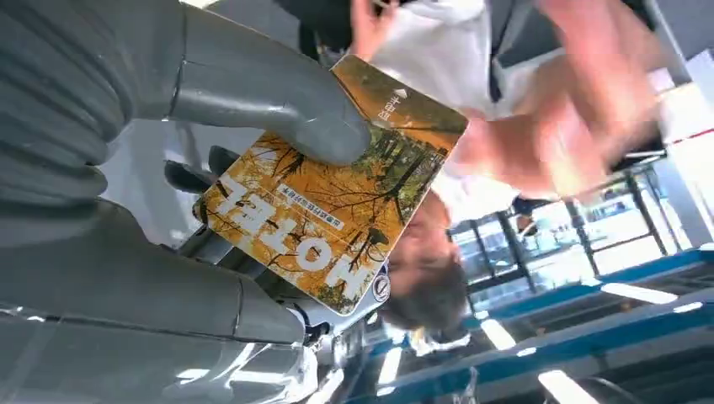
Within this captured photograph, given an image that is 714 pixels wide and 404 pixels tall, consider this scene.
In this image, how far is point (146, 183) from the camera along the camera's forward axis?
1.255 meters

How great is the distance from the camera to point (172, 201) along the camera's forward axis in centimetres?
130.8

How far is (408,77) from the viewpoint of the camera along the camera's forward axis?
81.7 centimetres

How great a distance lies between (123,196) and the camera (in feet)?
3.962

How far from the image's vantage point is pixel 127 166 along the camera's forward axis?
123.3 centimetres

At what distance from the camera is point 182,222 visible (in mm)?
1322
